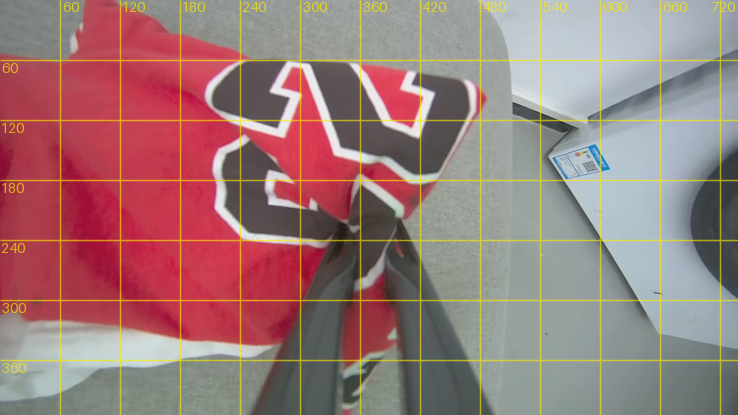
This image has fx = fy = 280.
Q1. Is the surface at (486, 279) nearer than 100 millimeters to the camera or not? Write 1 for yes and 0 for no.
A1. 0

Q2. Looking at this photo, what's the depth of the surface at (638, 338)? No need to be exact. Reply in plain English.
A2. It's about 818 millimeters away.

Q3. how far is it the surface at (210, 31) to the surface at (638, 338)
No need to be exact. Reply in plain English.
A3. Looks like 1249 millimeters.

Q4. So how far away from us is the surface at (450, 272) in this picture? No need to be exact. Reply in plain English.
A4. 195 millimeters from the camera.

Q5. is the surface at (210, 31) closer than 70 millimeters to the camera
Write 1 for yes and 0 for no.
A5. 0

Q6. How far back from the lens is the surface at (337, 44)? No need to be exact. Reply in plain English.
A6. 195 millimeters, roughly.

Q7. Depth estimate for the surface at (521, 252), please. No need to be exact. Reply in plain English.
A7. Approximately 715 millimeters.

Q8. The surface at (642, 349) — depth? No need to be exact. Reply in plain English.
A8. It's roughly 815 millimeters from the lens.

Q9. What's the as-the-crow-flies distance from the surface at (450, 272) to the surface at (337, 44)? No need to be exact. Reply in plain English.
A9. The distance is about 177 millimeters.

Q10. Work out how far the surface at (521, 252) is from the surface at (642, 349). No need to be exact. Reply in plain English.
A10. Around 565 millimeters, point to point.

